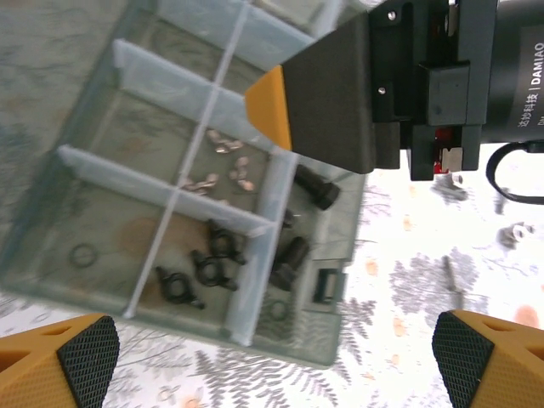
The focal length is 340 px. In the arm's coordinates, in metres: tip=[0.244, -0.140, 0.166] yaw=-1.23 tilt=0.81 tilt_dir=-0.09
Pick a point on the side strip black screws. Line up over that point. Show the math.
Side strip black screws: at (316, 188)
Where the gripper would land: (188, 312)
Gap right in the image ≈ 0.094 m
Gap up in the image ≈ 0.093 m
Image right, in the arm's axes = (cos(yaw), sin(yaw)) = (cos(-1.23), sin(-1.23)) = (0.334, -0.942)
Image up, in the arm's axes = (-sin(yaw), cos(yaw)) = (0.942, 0.334)
Move = gap right * image right + gap up * image up = 0.094 * (0.334, -0.942) + 0.093 * (0.942, 0.334) = (0.119, -0.057) m
New position = tip + move = (0.244, -0.140) + (0.119, -0.057) = (0.363, -0.197) m
Length of the move = sqrt(0.119^2 + (-0.057)^2) = 0.132 m
Lined up before the move (within 0.02 m)? 0.132 >= 0.02, so no
